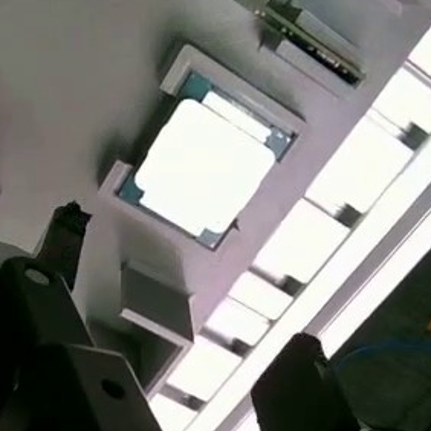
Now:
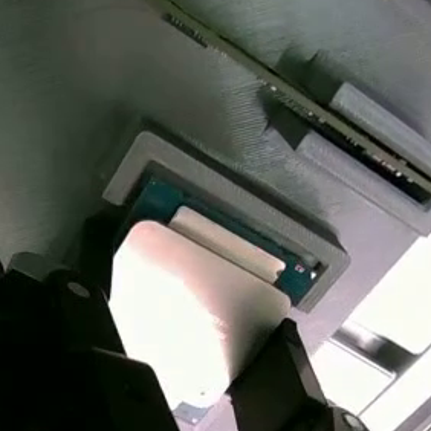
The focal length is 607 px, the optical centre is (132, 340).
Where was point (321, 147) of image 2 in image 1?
[291, 50]
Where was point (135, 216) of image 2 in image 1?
[181, 97]
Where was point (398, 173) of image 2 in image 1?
[336, 64]
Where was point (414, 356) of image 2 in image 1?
[362, 215]
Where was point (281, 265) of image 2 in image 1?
[269, 132]
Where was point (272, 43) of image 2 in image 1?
out of view
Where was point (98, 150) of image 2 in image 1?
[156, 61]
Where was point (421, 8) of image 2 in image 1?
out of view
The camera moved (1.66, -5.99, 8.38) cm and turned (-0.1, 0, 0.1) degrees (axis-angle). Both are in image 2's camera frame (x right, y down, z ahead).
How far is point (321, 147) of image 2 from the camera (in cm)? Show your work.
Same point in image 1: (291, 50)
Lens distortion: small
With the camera's turn undone = (291, 50) rotated by (0.1, 0, -0.1) degrees = (291, 48)
Parallax in y = 48 - 147 = -99 px
Pixels from centre = 48 - 340 = -292 px
Depth = (focal length * move down - pixels from centre * move ahead) / parallax = (607 * (-5.99) - (-292) * 8.38) / (-99) = (-3635.93 - (-2446.96)) / (-99) = -1188.97 / (-99) = 12.0 cm
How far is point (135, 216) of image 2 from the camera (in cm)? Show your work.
Same point in image 1: (181, 97)
Lens distortion: small
With the camera's turn undone = (181, 97) rotated by (0.1, 0, -0.1) degrees = (181, 96)
Parallax in y = 96 - 216 = -120 px
Pixels from centre = 96 - 340 = -244 px
Depth = (focal length * move down - pixels from centre * move ahead) / parallax = (607 * (-5.99) - (-244) * 8.38) / (-120) = (-3635.93 - (-2044.72)) / (-120) = -1591.21 / (-120) = 13.3 cm
